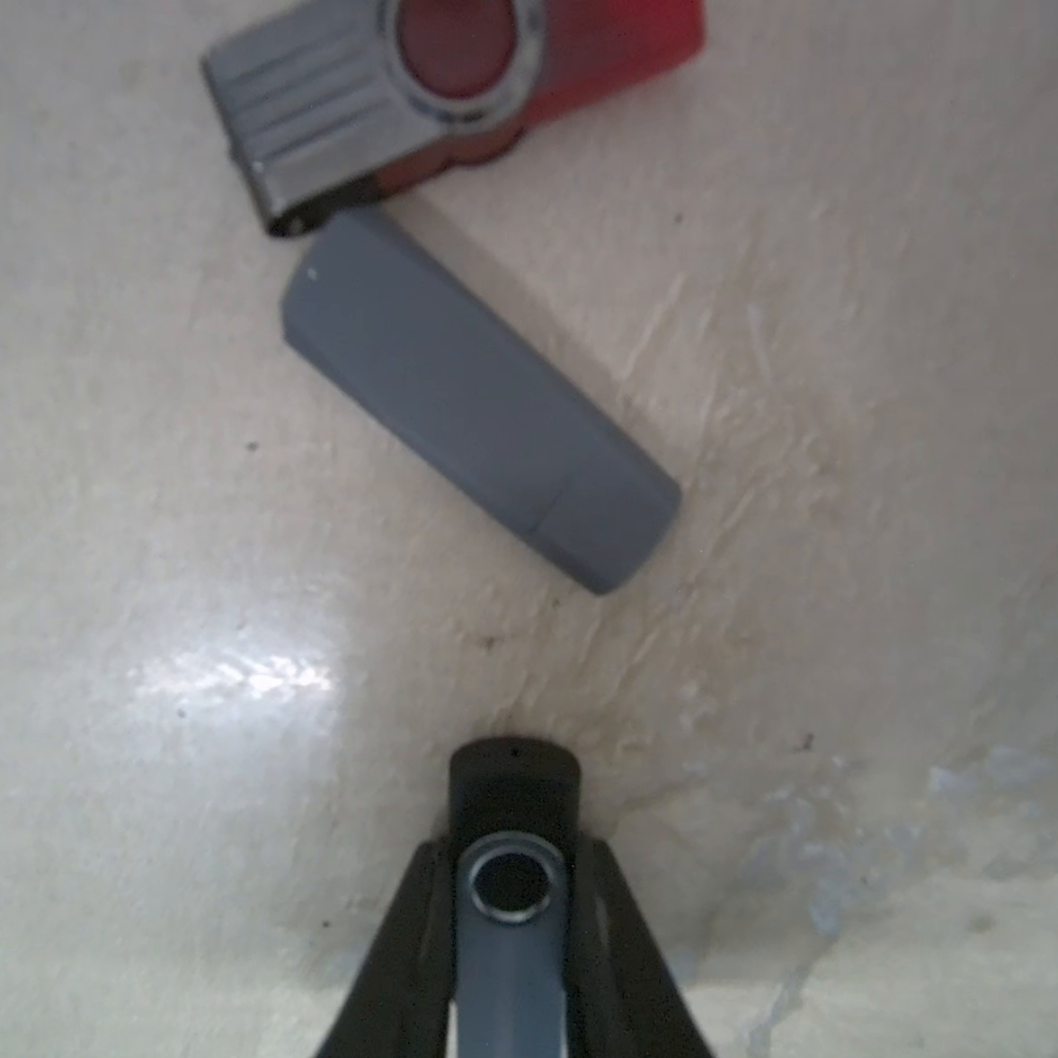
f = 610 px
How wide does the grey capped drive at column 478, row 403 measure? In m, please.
Maybe 0.019m.
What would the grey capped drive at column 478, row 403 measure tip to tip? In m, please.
Roughly 0.055m at its longest.
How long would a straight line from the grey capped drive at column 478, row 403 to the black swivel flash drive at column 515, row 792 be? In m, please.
Estimated: 0.051m.
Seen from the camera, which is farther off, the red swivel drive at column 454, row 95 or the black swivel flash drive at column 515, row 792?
The black swivel flash drive.
